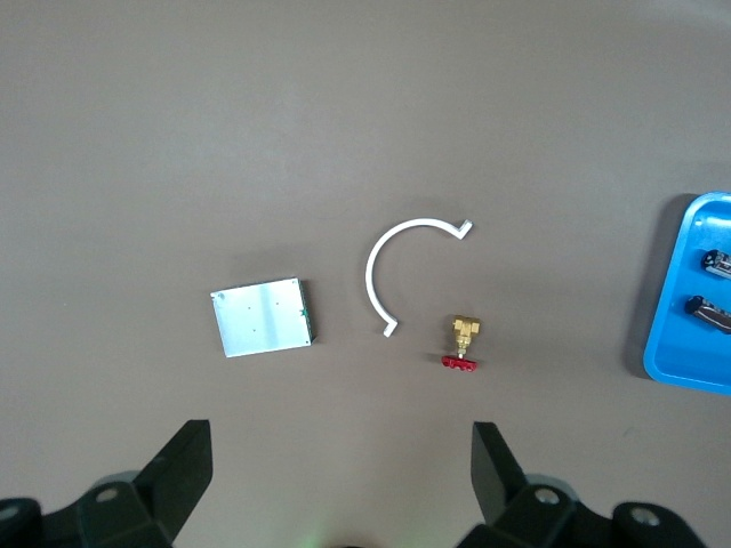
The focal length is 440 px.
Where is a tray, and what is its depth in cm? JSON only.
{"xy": [685, 355], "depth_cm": 62.6}
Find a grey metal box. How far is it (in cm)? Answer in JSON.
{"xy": [264, 316], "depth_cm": 63.0}
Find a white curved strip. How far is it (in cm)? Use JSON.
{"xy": [370, 276], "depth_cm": 63.0}
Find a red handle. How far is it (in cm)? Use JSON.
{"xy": [459, 364], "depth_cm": 61.7}
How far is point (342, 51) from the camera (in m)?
0.601
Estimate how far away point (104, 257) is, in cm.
67.4
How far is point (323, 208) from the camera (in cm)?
63.6
